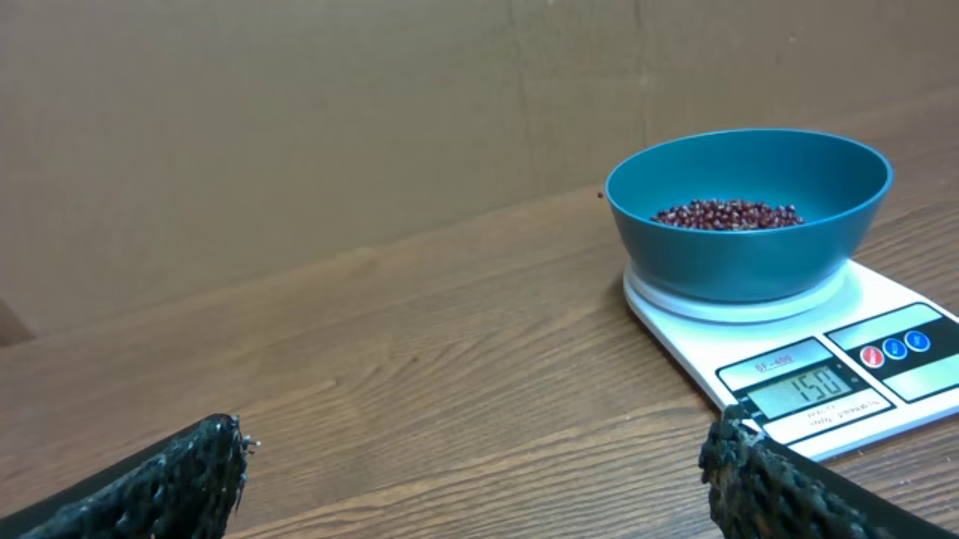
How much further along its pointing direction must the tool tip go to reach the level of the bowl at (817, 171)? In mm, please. 273
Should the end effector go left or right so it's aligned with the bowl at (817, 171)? right
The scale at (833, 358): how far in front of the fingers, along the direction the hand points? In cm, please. 15.6
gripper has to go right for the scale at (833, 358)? Yes.
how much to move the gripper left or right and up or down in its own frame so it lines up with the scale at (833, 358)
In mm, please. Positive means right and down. [203, 94]
